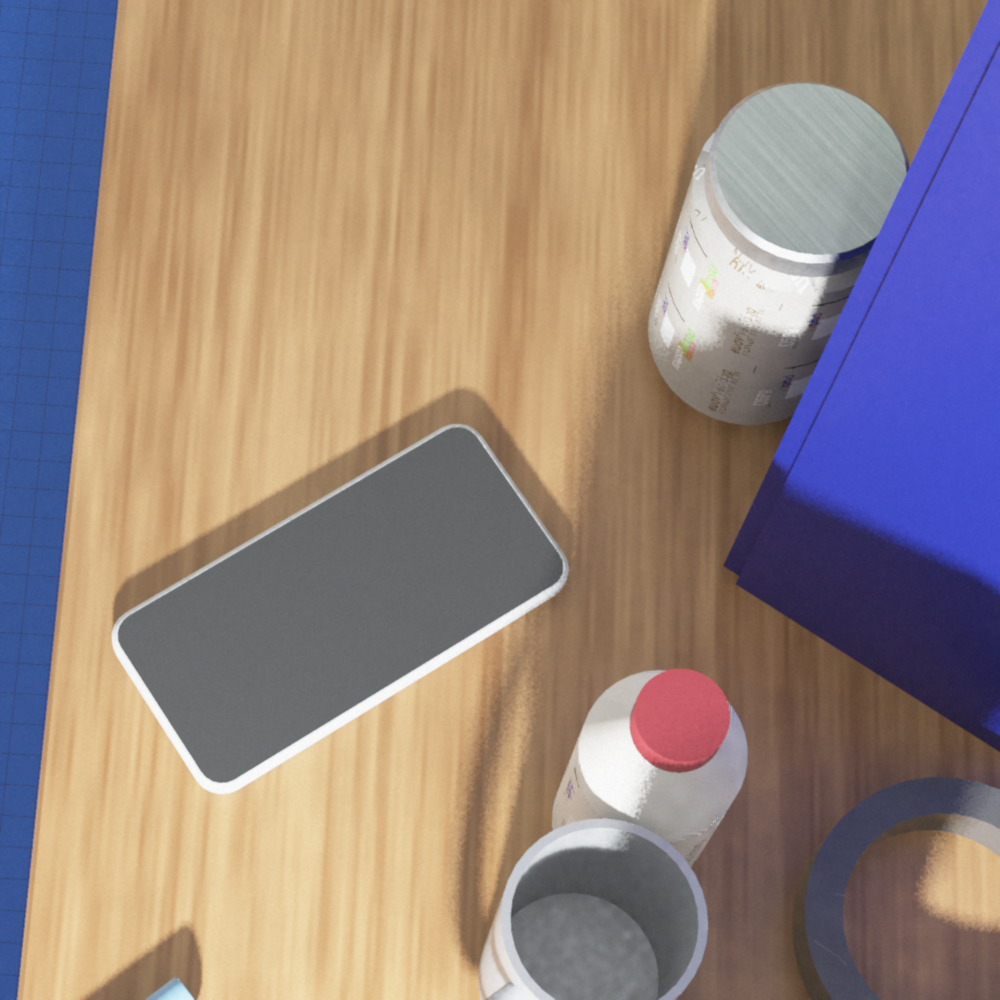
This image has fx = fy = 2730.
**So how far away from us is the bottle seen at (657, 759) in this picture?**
0.846 m

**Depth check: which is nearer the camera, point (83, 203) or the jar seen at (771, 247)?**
the jar seen at (771, 247)

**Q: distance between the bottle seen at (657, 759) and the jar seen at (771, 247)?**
0.177 m

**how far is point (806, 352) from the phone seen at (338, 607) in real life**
0.190 m

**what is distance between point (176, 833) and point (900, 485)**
0.285 m

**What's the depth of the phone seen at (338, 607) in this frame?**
0.983 m

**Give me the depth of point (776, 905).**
0.965 m

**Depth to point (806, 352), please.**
0.965 m

